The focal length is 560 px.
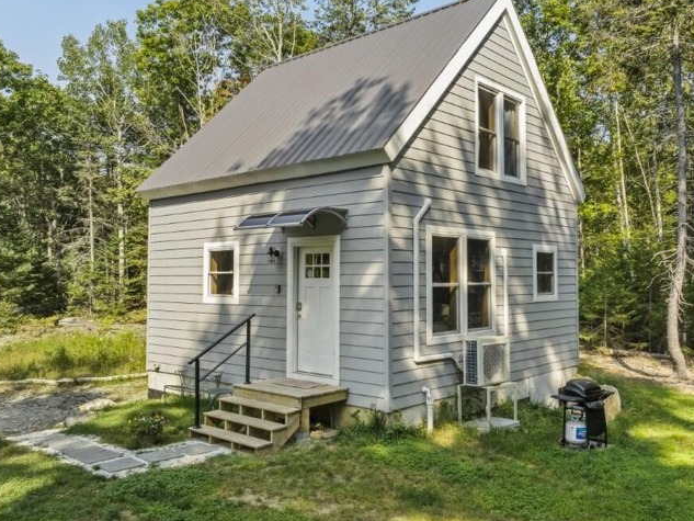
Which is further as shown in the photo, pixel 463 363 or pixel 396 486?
pixel 463 363

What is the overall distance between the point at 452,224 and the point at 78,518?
536 centimetres

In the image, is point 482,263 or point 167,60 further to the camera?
point 167,60

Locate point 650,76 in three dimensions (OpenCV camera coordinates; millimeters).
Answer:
(7036, -4267, 12585)

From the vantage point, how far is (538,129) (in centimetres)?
971

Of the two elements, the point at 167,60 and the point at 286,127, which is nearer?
the point at 286,127

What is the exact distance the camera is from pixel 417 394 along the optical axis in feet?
23.2

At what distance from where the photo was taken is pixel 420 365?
23.4 ft

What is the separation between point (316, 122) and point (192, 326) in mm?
3993

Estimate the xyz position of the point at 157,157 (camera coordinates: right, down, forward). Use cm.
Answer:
(-853, -466, 2576)

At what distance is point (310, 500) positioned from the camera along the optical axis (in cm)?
493

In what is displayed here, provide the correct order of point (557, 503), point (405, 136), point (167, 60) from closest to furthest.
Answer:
point (557, 503), point (405, 136), point (167, 60)

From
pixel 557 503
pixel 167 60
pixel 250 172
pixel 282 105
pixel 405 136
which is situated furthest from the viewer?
pixel 167 60

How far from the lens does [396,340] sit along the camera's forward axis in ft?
22.2

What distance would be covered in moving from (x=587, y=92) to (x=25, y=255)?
68.4ft

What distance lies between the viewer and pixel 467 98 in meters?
8.06

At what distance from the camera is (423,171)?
23.9 ft

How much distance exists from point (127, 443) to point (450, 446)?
3.81 m

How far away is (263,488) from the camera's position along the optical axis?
206 inches

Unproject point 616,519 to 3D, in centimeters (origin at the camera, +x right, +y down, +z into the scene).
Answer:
(223, 213, 456)

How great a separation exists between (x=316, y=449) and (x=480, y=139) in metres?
5.08

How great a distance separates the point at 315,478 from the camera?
5450 millimetres

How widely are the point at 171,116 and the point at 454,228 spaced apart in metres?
21.7
